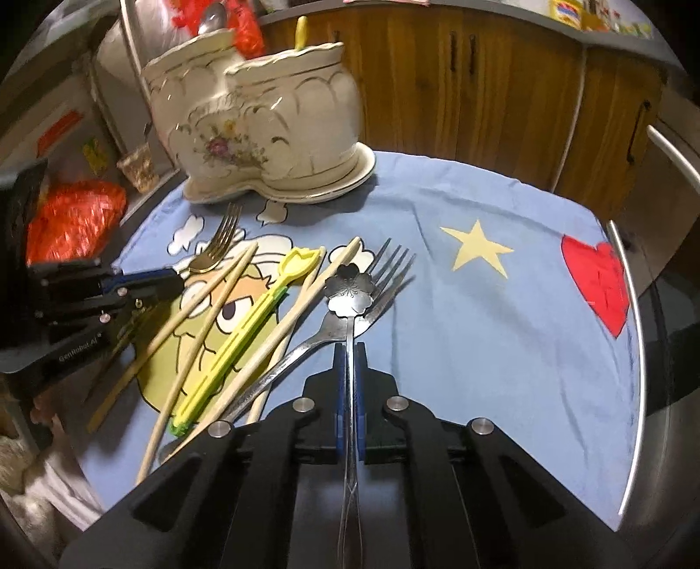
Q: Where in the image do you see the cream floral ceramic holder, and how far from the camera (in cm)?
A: (x=262, y=127), 14 centimetres
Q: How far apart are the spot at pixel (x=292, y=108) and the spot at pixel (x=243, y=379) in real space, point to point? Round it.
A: Around 15 centimetres
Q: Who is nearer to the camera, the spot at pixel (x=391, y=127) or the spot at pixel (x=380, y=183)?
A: The spot at pixel (x=380, y=183)
